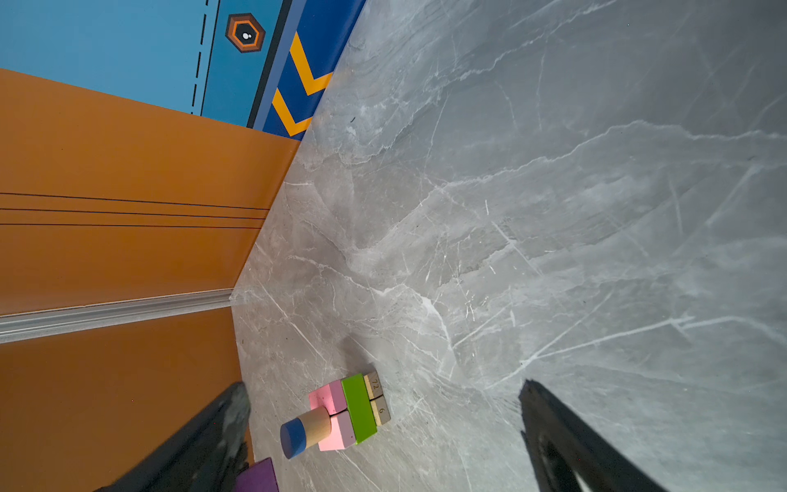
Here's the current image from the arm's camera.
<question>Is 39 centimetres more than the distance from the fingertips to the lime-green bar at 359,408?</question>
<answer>yes</answer>
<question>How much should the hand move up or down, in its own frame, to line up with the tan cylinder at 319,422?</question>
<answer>The up/down offset of the tan cylinder at 319,422 from the tool axis, in the gripper's own frame, is 20.8 centimetres down.</answer>
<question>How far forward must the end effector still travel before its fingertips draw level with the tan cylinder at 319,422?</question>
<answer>The tan cylinder at 319,422 lies ahead of the gripper tips, along the gripper axis, by 11.8 centimetres.</answer>
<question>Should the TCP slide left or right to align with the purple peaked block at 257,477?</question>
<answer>Compared with the jaws, the purple peaked block at 257,477 is off to the left.</answer>
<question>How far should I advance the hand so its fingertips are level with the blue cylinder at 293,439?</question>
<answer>The axial distance from the jaws to the blue cylinder at 293,439 is 10.0 centimetres.</answer>
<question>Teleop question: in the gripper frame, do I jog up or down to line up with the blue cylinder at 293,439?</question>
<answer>For pointing at the blue cylinder at 293,439, the required vertical shift in the gripper frame is down.</answer>
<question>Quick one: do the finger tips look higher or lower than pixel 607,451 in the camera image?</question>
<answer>In the camera image, the finger tips appear higher than pixel 607,451.</answer>
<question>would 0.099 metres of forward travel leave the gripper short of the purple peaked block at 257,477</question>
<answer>no</answer>
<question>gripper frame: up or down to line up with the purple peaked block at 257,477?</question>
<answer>To aim directly at the purple peaked block at 257,477, the end effector must shift, in its own frame, down.</answer>
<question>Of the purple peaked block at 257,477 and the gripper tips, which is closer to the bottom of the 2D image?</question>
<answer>The purple peaked block at 257,477 is closer to the bottom edge than the gripper tips.</answer>
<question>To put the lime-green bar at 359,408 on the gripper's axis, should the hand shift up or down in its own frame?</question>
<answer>To aim directly at the lime-green bar at 359,408, the end effector must shift, in its own frame, down.</answer>
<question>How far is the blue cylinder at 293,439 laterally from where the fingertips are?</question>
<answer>The arm's lateral step to align the jaws with the blue cylinder at 293,439 is 8.8 centimetres to the left.</answer>
